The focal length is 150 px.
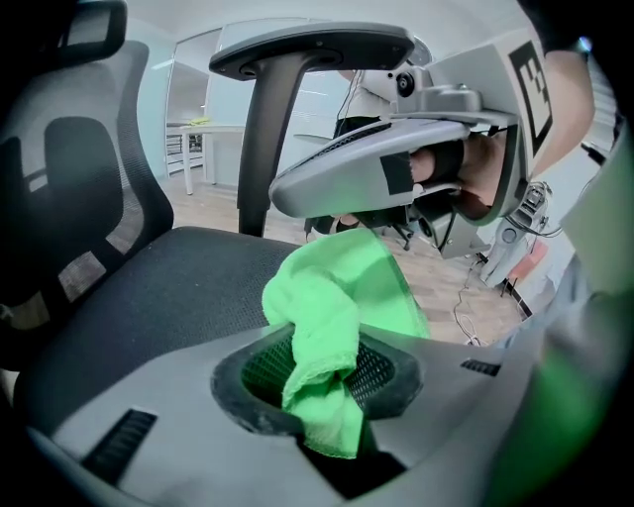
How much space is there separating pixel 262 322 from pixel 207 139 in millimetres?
2636

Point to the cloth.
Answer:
[342,292]

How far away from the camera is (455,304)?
42.28 inches

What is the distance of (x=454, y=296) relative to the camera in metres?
1.145

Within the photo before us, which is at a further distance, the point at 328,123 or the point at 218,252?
the point at 328,123

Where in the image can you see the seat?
(169, 282)

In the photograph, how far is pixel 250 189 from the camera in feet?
0.689

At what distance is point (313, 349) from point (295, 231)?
1281 millimetres

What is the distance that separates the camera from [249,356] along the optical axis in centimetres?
6.2

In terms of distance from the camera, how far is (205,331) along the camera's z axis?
10.0 cm

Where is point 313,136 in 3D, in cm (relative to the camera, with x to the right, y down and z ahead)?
(-6.0, -118.1, 131.5)

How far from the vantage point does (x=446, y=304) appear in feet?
3.464

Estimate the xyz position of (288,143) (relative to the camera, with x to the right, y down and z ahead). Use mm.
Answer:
(-329, -1169, 1396)

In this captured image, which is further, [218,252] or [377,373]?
[218,252]

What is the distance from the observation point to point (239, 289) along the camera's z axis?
0.447ft

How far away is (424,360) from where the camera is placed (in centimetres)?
4.8

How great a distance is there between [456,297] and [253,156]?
183.3 cm

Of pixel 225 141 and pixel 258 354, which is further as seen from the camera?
pixel 225 141

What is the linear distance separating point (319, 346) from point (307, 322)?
0.058 ft
